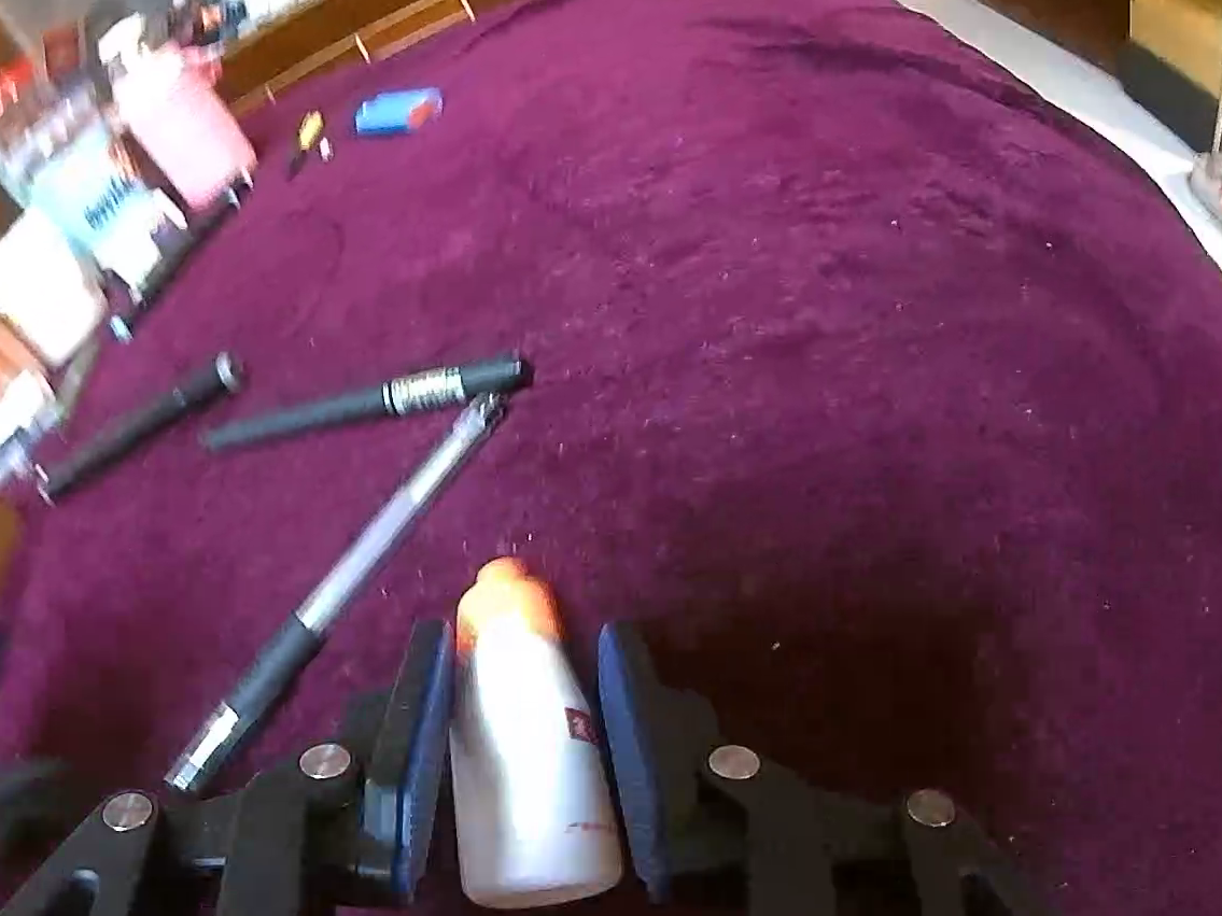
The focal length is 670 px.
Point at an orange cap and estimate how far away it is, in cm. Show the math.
Location: (507, 602)
Edges: (457, 610), (552, 597)
Size in pixels = √((552 − 457)² + (610 − 597)²) = 96 px
Physical size ≈ 1.9 cm
Depth = focal length × physical size / size in pixels = 670 × 1.9 / 96 = 13.3 cm
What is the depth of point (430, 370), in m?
0.226
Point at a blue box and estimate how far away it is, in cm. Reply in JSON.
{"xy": [398, 111], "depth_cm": 39.7}
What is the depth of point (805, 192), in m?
0.204
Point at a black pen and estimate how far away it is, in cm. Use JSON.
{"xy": [143, 420], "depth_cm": 27.9}
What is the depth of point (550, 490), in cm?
17.2
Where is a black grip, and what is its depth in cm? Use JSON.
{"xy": [288, 653], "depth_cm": 16.7}
